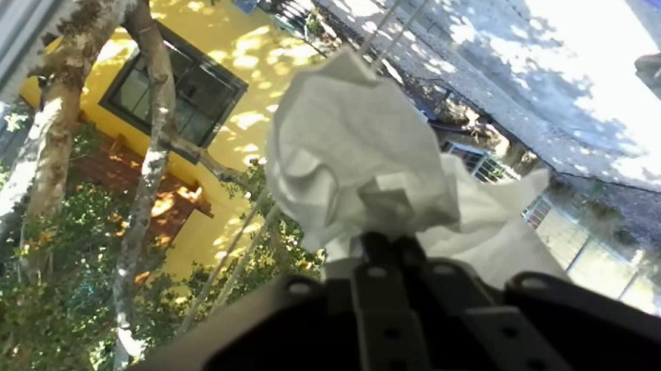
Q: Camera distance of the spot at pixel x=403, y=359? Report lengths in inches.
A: About 3.6 in
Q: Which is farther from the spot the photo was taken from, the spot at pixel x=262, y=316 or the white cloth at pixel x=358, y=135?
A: The white cloth at pixel x=358, y=135
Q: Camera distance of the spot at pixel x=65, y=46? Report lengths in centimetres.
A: About 414.2 cm
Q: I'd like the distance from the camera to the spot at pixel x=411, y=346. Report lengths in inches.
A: About 3.8 in
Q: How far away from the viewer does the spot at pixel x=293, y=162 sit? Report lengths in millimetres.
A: About 149 mm
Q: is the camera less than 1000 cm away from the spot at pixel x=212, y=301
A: Yes
